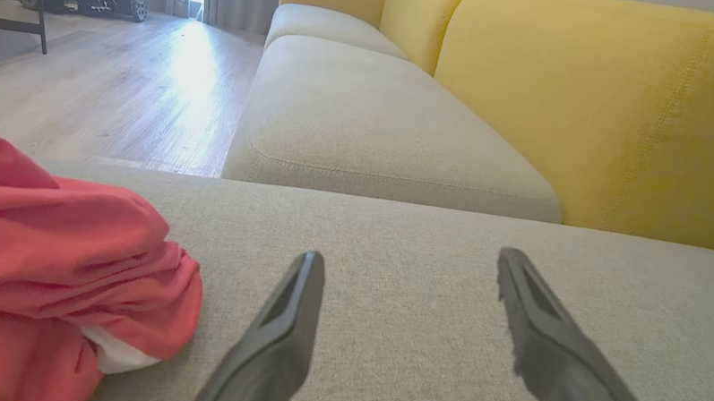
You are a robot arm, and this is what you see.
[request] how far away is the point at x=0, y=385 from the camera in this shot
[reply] 148 millimetres.
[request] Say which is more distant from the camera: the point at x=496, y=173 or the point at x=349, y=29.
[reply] The point at x=349, y=29.
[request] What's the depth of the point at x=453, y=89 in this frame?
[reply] 1439 millimetres.
